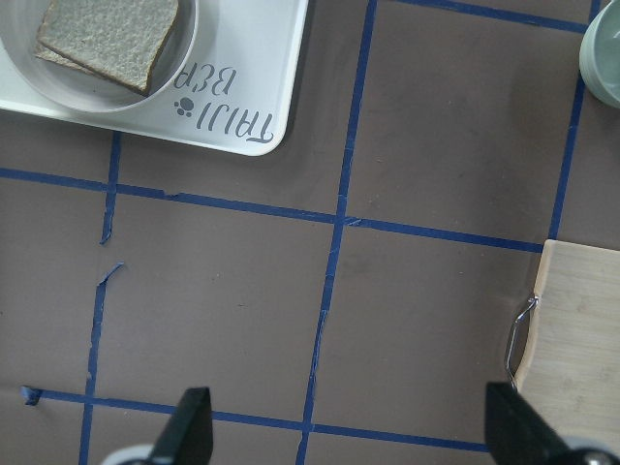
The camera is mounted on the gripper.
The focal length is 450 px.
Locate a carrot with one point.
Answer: Carrot not visible.
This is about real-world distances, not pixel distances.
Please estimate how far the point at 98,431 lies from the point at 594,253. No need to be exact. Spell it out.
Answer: Fifty-eight centimetres.
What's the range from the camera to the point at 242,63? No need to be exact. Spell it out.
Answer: Forty-seven centimetres.
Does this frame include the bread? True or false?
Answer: True.
